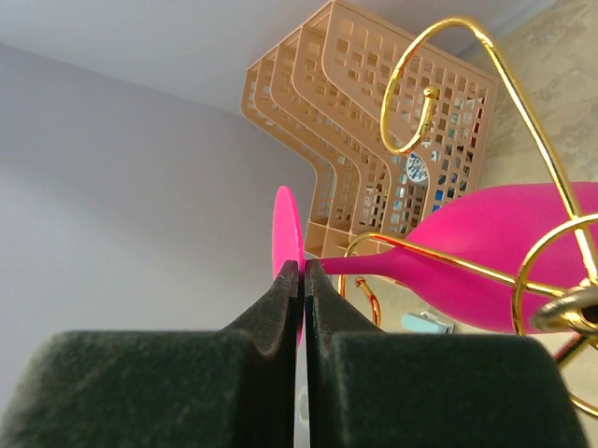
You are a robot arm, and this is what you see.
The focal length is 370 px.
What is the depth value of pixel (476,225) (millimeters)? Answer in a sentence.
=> The z-distance from the camera to pixel (476,225) is 166 millimeters.
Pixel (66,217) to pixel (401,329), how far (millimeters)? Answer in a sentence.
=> As the crow flies, pixel (66,217) to pixel (401,329) is 621 millimeters.
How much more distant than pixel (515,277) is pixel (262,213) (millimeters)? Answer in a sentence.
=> The camera's distance to pixel (262,213) is greater than its distance to pixel (515,277) by 672 millimeters.
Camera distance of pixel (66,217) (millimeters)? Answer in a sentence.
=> Looking through the camera, pixel (66,217) is about 654 millimeters away.
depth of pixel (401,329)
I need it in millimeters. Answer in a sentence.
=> The scene depth at pixel (401,329) is 609 millimeters.
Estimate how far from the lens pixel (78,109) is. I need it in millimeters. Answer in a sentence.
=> The distance between the camera and pixel (78,109) comes out to 680 millimeters.
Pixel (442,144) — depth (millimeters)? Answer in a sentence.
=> Pixel (442,144) has a depth from the camera of 477 millimeters.
